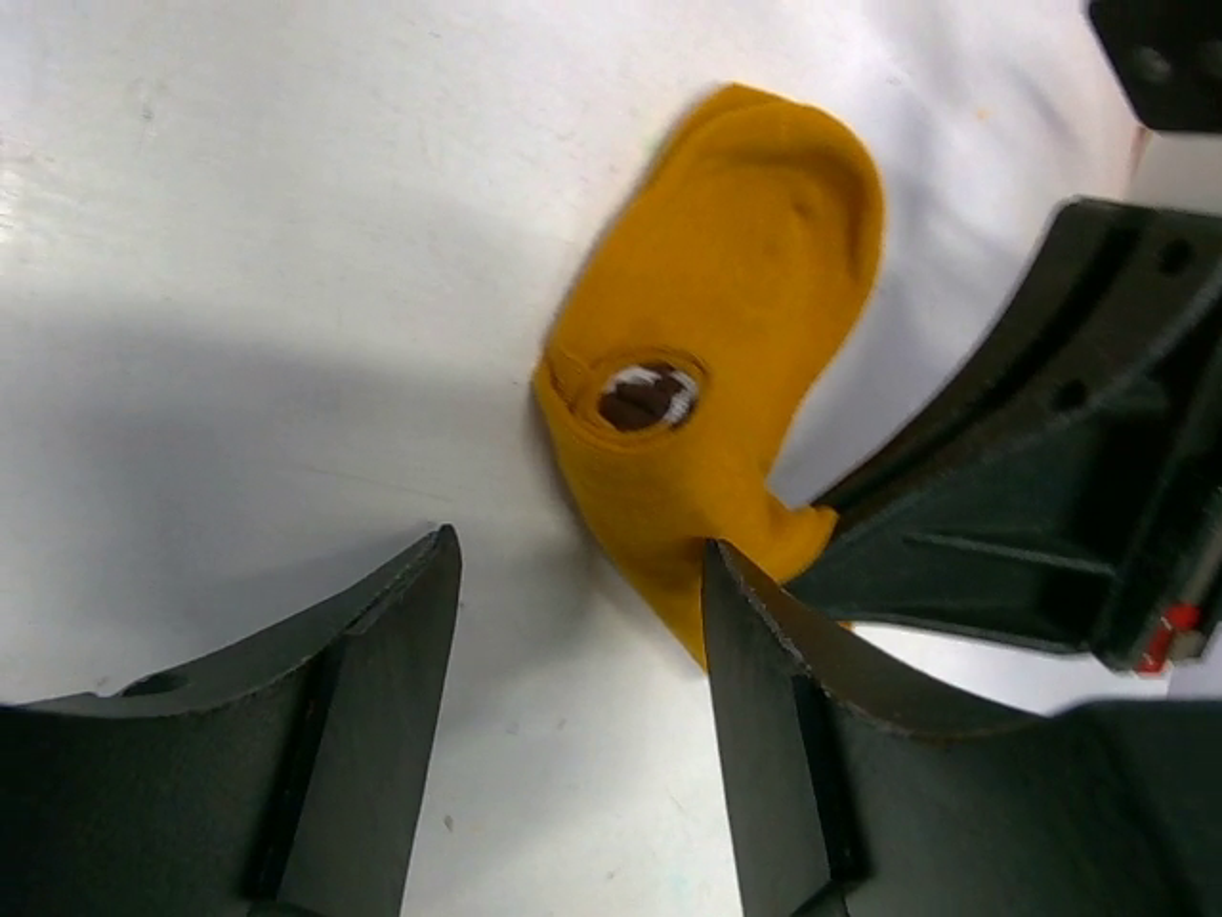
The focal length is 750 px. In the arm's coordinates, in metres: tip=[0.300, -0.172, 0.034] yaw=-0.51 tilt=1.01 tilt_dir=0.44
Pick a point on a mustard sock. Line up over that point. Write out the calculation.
Mustard sock: at (728, 285)
Going straight down, the gripper lands at: (508, 531)
Error right in the picture ≈ 0.059 m
Error up in the picture ≈ 0.058 m
Picture right, in the arm's axes = (cos(yaw), sin(yaw)) = (cos(-0.51), sin(-0.51)) = (0.873, -0.488)
Picture up, in the arm's axes = (-sin(yaw), cos(yaw)) = (0.488, 0.873)
Move = error right × picture right + error up × picture up = 0.059 × (0.873, -0.488) + 0.058 × (0.488, 0.873) = (0.080, 0.022) m
Target = tip + move = (0.300, -0.172) + (0.080, 0.022) = (0.380, -0.150) m
Length of the move = √(0.080² + 0.022²) = 0.083 m
Lined up before moving (within 0.02 m)? 0.083 ≥ 0.02, so no
